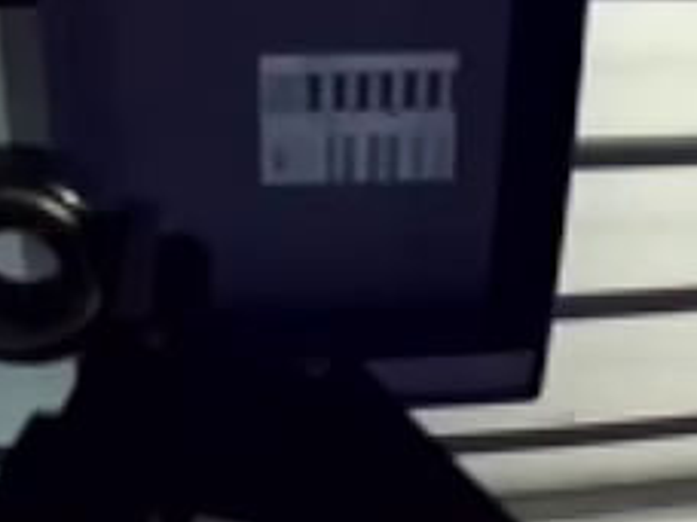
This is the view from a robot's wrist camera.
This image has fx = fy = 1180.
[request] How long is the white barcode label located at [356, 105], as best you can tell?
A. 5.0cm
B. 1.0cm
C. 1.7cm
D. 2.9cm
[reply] A
